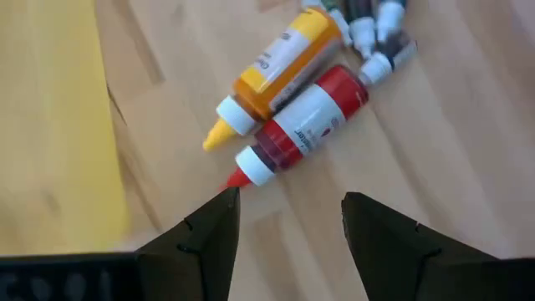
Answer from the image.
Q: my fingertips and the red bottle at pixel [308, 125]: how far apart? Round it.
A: 8 cm
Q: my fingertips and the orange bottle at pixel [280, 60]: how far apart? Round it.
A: 10 cm
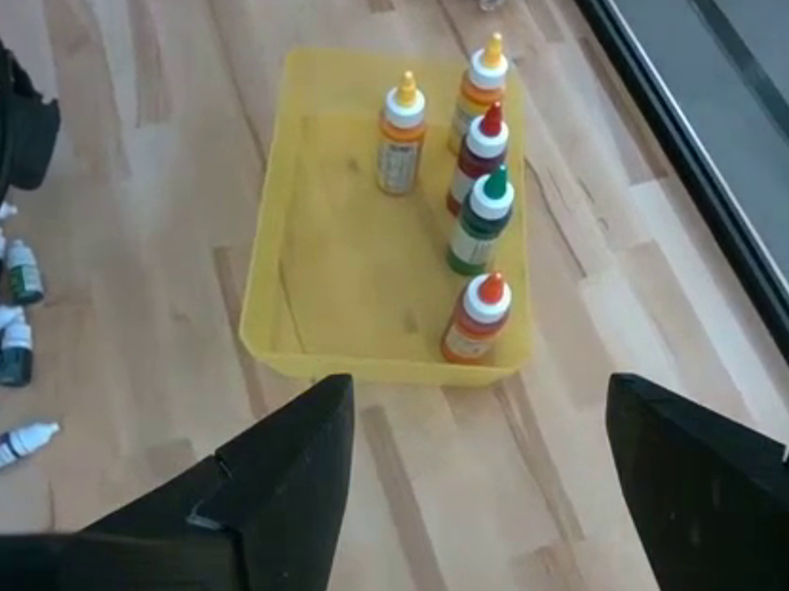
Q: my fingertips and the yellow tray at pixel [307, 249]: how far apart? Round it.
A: 39 cm
